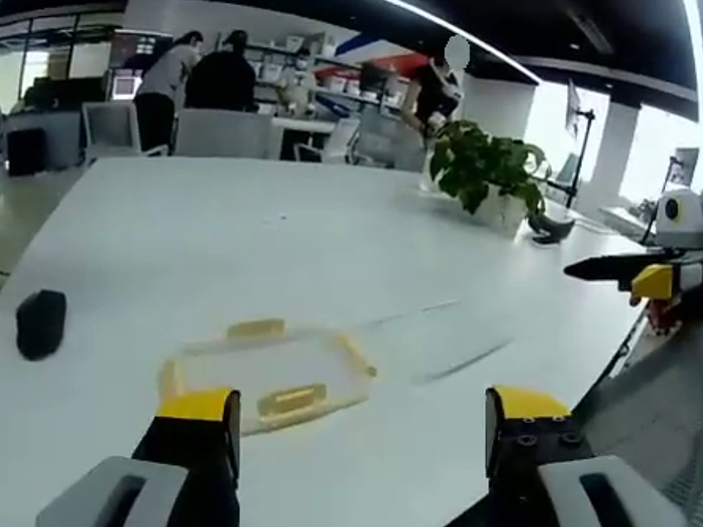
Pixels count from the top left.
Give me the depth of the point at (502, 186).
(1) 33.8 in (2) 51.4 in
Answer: 1
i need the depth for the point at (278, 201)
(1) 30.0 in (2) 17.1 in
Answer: 1
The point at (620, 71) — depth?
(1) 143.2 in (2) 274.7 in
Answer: 1
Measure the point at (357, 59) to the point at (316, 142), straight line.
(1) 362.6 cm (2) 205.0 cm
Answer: 1
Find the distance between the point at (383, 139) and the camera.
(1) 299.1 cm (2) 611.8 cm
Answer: 1
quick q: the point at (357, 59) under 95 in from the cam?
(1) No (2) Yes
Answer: 1
